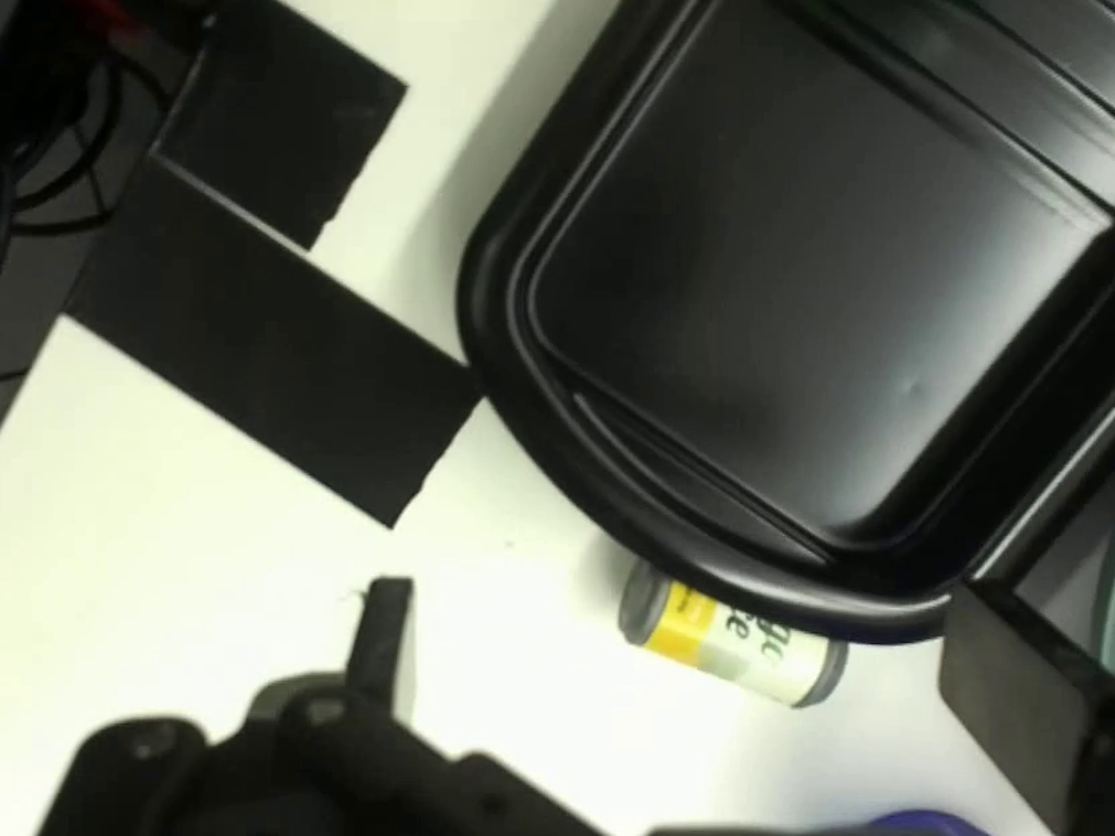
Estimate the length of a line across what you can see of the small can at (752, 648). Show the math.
Physical span ~ 5.6 cm
Endpoints: (624, 596), (836, 682)
Span in the image = sqrt((836 - 624)**2 + (682 - 596)**2) = 229 px
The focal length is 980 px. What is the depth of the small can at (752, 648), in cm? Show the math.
Distance from the camera = focal length * physical span / span in the image = 980 * 5.6 / 229 = 24.0 cm
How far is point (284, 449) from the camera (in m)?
0.27
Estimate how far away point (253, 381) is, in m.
0.27
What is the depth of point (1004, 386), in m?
0.25
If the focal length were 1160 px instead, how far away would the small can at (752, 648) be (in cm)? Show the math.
Distance from the camera = focal length * physical span / span in the image = 1160 * 5.6 / 229 = 28.4 cm
